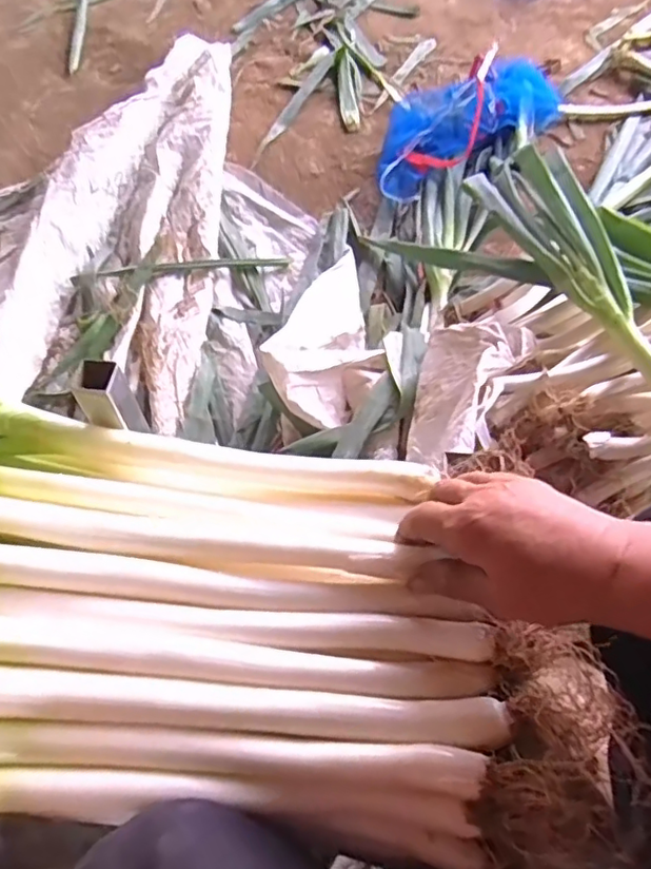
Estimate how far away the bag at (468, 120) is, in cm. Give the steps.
Edges: (376, 179), (553, 84)
Real size ≈ 35.8 cm
Size in the image = √((553 - 376)² + (179 - 84)²) = 201 px
Focal length ≈ 620 px
Depth = focal length × real size / size in the image = 620 × 35.8 / 201 = 110.4 cm
